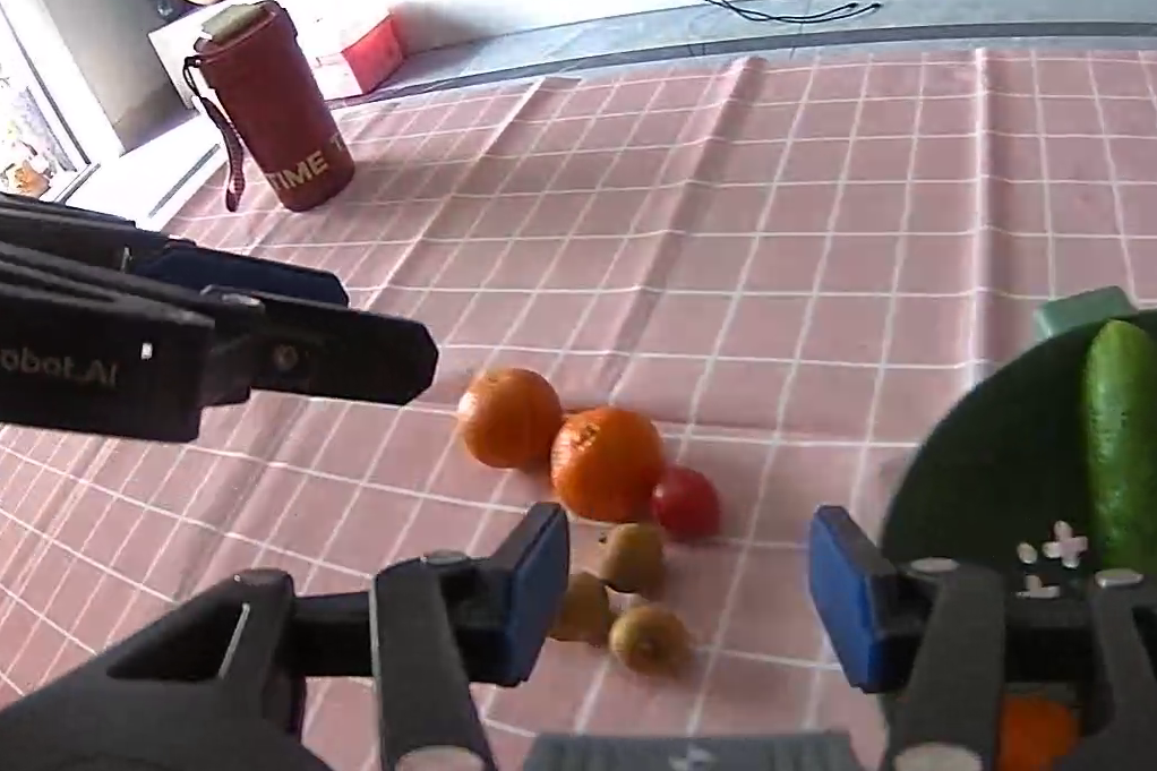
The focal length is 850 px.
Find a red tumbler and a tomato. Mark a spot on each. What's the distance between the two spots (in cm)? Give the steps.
Red tumbler: at (273, 109), depth: about 57.6 cm
Tomato: at (688, 507), depth: about 31.7 cm
Offset across the image: about 39.2 cm
Depth offset = 57.6 - 31.7 = 25.9 cm
Straight-line distance = sqrt(offset across the image^2 + depth offset^2) = sqrt(39.2^2 + 25.9^2) = 47.0 cm
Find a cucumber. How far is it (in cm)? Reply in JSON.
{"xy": [1134, 440], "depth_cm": 22.1}
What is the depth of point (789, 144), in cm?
51.9
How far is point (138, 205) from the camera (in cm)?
196.7
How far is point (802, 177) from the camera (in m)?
0.49
